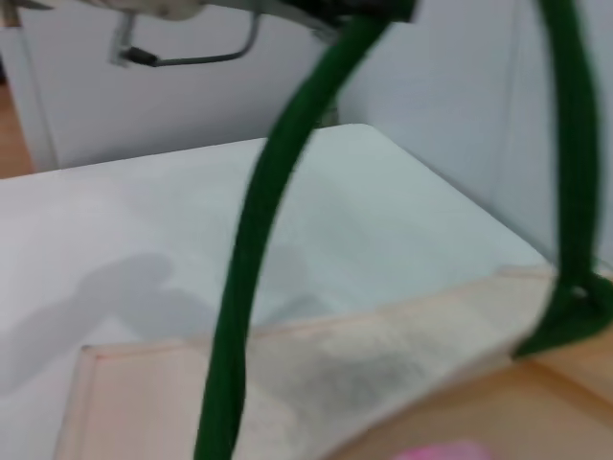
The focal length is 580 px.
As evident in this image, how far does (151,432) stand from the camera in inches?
14.46

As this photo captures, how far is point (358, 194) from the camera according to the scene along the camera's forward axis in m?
0.65

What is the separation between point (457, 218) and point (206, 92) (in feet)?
1.34

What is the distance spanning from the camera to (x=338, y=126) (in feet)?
2.75

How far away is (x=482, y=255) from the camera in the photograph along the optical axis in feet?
1.77

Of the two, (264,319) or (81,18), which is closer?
(264,319)

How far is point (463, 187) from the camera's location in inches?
26.19

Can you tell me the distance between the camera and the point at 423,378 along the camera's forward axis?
15.54 inches

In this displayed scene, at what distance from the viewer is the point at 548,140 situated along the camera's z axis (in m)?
0.52

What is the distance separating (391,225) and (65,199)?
0.37 m

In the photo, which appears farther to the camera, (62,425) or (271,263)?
(271,263)

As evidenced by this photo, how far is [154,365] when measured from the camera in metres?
0.42

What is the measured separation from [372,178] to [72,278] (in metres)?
0.34

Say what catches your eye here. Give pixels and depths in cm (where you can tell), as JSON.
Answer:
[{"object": "peach", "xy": [441, 450]}, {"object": "bag", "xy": [316, 384], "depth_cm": 39.7}]

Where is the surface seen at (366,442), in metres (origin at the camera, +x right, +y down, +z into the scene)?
(0.032, 0.126, 0.349)

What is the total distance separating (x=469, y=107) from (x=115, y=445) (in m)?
0.47

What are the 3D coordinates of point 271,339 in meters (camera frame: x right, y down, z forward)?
(-0.032, 0.082, 0.441)
